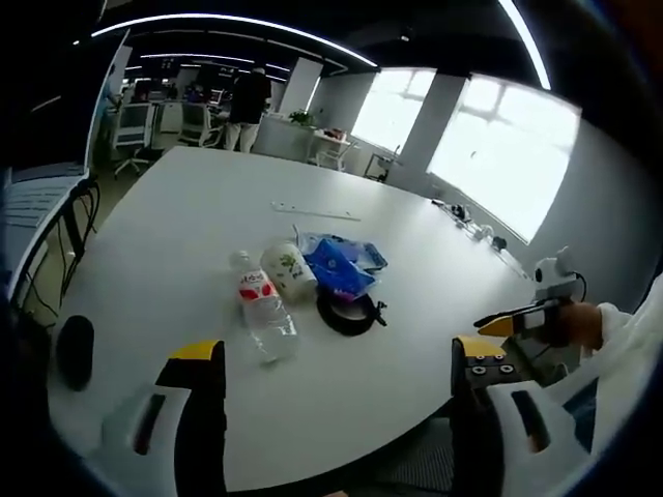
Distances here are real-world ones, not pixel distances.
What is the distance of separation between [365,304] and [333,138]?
3.579 meters

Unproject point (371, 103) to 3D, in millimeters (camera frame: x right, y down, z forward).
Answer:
(690, -2958, 3787)

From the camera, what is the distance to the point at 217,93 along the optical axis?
2.277 metres

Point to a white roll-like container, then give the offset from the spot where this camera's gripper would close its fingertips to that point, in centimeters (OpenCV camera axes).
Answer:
(287, 269), offset (-7.4, -1.4, 20.0)

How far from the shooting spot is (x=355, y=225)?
68.4 cm

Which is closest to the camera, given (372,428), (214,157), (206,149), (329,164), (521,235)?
(372,428)

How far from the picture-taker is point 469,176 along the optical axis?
2.263m

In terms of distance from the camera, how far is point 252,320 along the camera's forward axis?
247 millimetres

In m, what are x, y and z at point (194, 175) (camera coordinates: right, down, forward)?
(-0.474, -0.233, 0.580)

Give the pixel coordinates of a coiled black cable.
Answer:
[348,313]

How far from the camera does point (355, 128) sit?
416.8 centimetres

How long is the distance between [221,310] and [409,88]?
4190mm

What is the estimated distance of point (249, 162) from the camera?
0.859 metres

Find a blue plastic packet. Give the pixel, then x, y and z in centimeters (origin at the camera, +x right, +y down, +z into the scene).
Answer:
[342, 265], at (0.8, 3.6, 40.2)

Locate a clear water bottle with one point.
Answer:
[261,308]

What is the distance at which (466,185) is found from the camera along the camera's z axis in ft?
7.588

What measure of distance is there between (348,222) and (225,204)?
0.371 meters

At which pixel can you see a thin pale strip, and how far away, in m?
(316, 212), 0.657 m

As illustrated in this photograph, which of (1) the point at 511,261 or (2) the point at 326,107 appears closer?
(1) the point at 511,261

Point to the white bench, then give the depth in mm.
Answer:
[186, 228], 378 mm

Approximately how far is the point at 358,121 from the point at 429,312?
4589 mm

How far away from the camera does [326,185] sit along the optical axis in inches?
36.35

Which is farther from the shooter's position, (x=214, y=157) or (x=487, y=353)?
(x=214, y=157)
